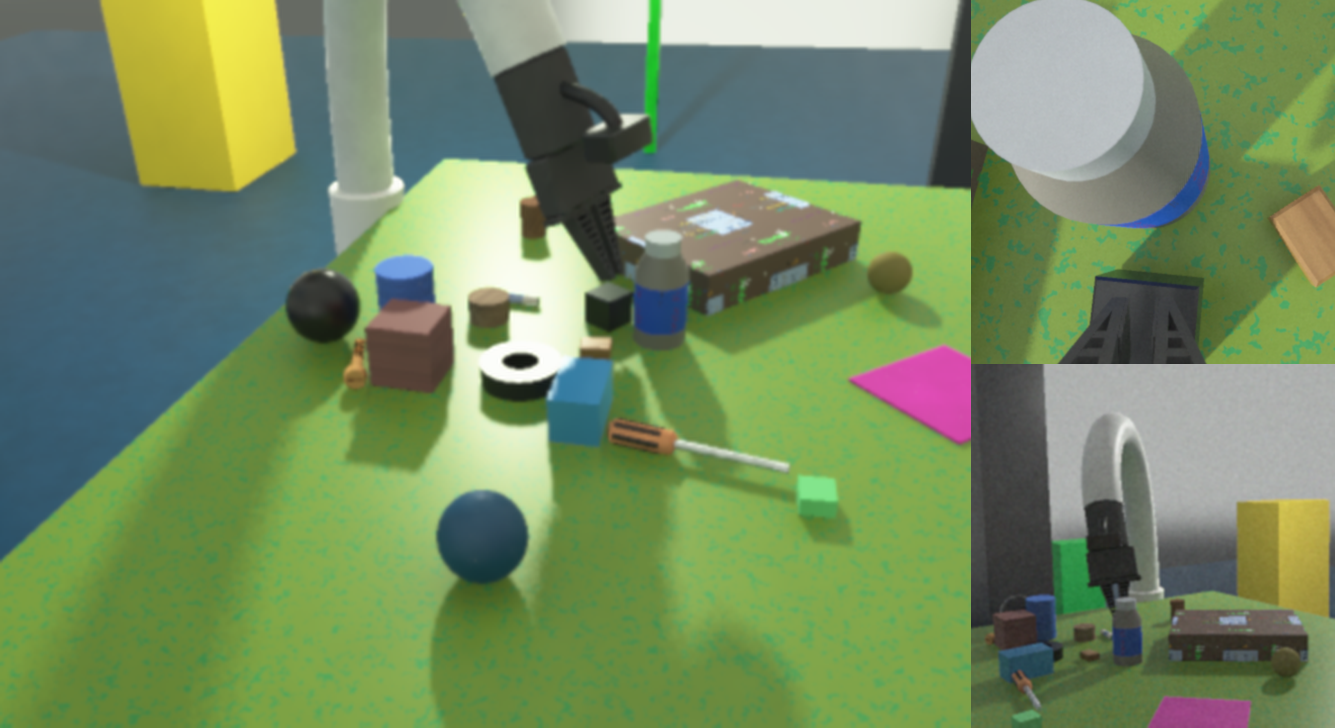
Operator: If I'm looking through this camera, how far away is the block at <1317, 236>? Use a full sentence.
Robot: In camera coordinates, the block at <1317, 236> has a depth of 14.9 centimeters.
Operator: If I'm looking through this camera, how far away is the bottle at <1090, 116>? Use a full sentence.
Robot: In camera coordinates, the bottle at <1090, 116> has a depth of 7.6 centimeters.
Operator: If I'm looking through this camera, how far away is the point at <1057, 317>? Use a full sentence.
Robot: In camera coordinates, the point at <1057, 317> has a depth of 17.1 centimeters.
